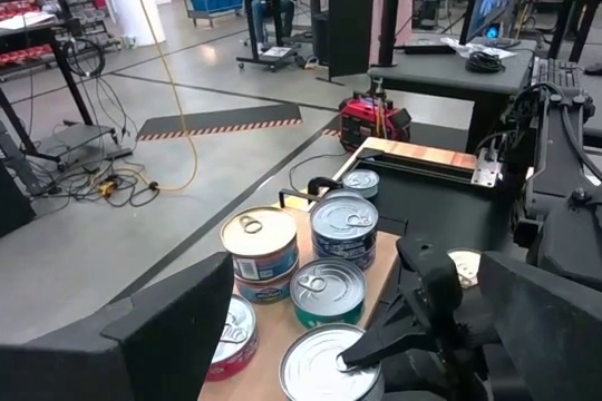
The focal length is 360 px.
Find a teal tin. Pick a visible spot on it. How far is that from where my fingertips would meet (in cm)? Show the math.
Where the fingertips would meet: at (358, 266), depth ≈ 11.0 cm
Teal tin: at (328, 283), depth ≈ 41.0 cm
Forward = object depth - fingertip depth = 41.0 - 11.0 = 30.0 cm
Right of the fingertips ≈ -0.7 cm
Down from the fingertips ≈ 7.2 cm
Total distance = √(forward² + right² + down²) = √(30.0² + (-0.7)² + 7.2²) = 30.9 cm
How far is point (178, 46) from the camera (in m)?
5.627
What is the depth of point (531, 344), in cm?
8.4
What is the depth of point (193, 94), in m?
3.982
